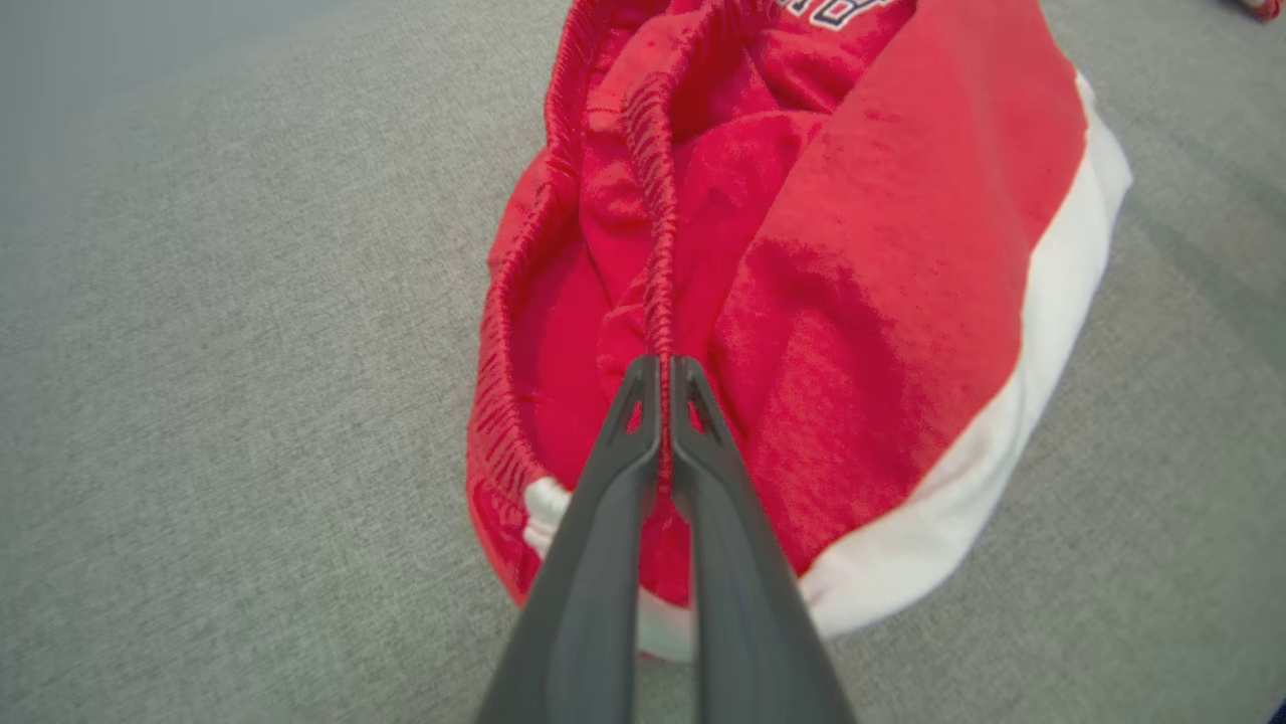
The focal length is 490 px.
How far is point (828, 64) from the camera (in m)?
0.141
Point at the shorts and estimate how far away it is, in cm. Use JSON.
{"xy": [884, 250], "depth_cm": 10.6}
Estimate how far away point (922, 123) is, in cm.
11.3
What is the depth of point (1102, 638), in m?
0.119
